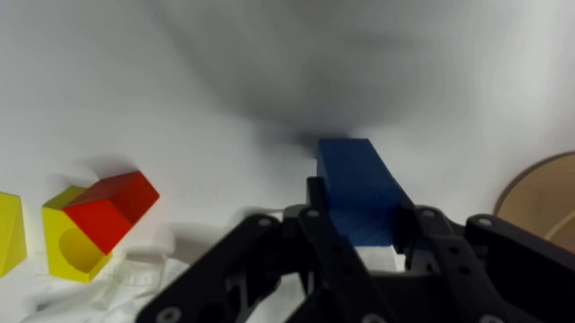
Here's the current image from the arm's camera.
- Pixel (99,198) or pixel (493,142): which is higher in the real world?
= pixel (99,198)
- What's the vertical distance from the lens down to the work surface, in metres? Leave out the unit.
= 0.194
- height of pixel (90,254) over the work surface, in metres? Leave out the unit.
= 0.019
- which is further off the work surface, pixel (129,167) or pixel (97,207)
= pixel (97,207)
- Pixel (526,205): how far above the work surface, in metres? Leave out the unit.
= 0.019
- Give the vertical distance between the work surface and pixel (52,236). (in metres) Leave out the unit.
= 0.030
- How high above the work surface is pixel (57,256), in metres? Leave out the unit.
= 0.030
